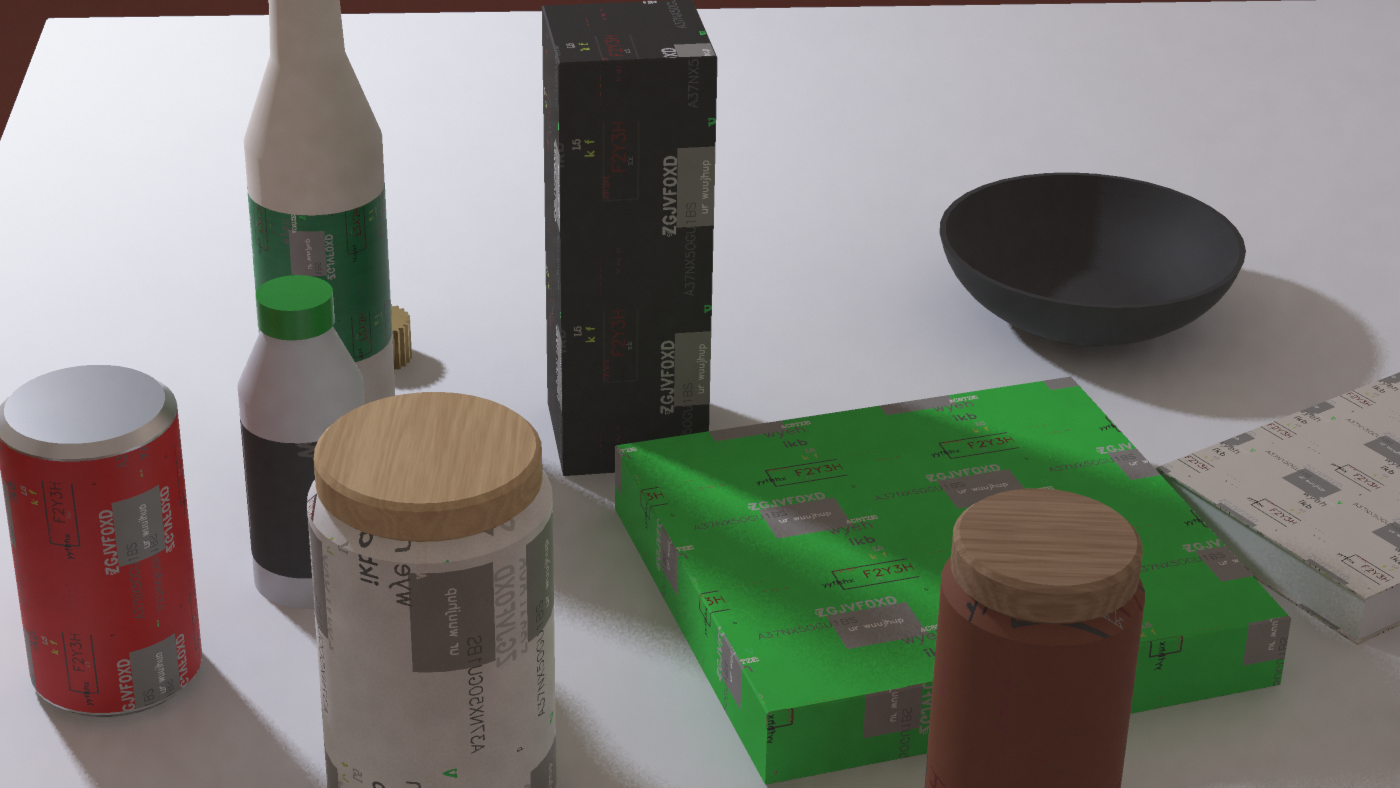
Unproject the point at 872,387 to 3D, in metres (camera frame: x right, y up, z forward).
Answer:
(0.082, 0.003, 1.184)

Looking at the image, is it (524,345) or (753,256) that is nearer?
(524,345)

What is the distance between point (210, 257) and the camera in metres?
1.289

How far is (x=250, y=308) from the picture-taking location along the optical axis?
124.2 cm

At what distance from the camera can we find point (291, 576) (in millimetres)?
1010

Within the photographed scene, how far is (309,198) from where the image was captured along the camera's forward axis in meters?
1.069

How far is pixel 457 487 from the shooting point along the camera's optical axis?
2.688 ft

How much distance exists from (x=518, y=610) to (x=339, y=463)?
0.256ft

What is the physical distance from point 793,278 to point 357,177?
0.287 meters

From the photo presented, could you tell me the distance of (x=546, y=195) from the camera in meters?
1.101

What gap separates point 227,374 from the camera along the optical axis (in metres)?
1.184

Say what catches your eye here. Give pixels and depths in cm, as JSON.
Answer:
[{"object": "jar", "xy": [434, 596], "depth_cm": 82.3}]

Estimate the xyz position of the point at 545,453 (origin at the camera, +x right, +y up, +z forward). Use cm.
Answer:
(-7.0, -2.7, 112.6)

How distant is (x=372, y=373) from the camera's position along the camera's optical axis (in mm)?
1124

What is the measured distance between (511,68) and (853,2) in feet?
8.118

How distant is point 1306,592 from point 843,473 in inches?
7.76

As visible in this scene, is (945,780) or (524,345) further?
(524,345)

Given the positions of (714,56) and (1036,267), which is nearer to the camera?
(714,56)
